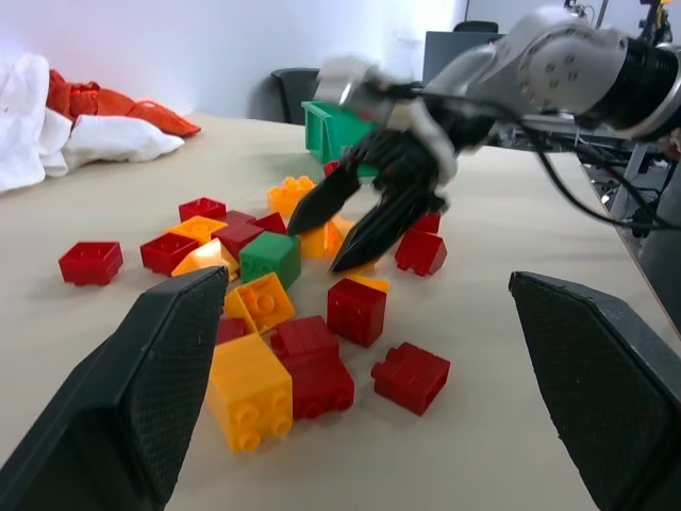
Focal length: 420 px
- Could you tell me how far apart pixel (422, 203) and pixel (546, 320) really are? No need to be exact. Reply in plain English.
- Somewhere around 8 inches.
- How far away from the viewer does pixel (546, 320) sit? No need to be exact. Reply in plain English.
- 3 inches or so.
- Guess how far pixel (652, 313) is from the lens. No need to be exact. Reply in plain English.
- Roughly 12 inches from the viewpoint.
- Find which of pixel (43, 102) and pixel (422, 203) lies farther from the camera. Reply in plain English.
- Pixel (43, 102) is further.
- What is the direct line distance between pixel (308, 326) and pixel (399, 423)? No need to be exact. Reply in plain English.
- Roughly 3 inches in a straight line.
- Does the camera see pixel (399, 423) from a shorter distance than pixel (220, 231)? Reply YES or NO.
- YES
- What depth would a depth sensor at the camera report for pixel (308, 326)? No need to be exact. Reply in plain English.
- Roughly 10 inches from the viewpoint.
